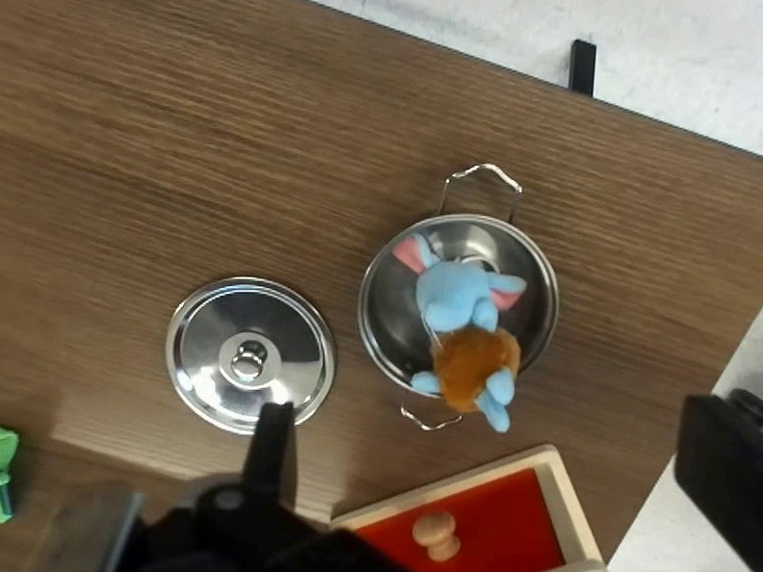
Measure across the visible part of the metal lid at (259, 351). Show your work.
Actual span: about 9.8 cm
Opposite edges: (169, 372), (331, 335)
Apparent span = sqrt((331 - 169)^2 + (372 - 335)^2) = 166 px
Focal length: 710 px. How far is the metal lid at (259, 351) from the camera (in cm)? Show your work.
Distance = focal length * actual span / apparent span = 710 * 9.8 / 166 = 41.9 cm
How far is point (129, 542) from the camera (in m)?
0.103
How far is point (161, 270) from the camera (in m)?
0.394
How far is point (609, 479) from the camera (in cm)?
42.9
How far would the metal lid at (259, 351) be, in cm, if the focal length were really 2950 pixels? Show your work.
Distance = focal length * actual span / apparent span = 2950 * 9.8 / 166 = 174.2 cm
